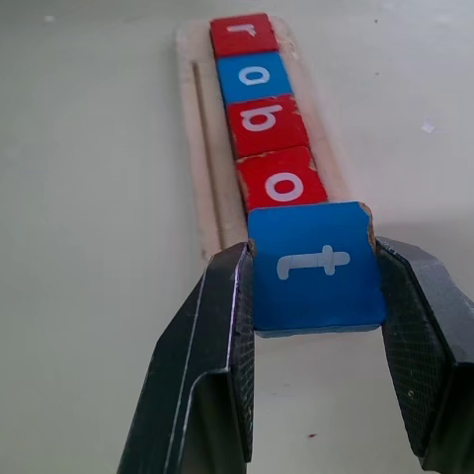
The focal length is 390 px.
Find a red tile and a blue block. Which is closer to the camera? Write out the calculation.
Red tile: at (249, 34), depth ≈ 19.2 cm
Blue block: at (316, 272), depth ≈ 9.2 cm
Comparison: 9.2 < 19.2
Closer: blue block
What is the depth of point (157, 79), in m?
0.192
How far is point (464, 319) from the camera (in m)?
0.063
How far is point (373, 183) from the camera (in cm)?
16.6
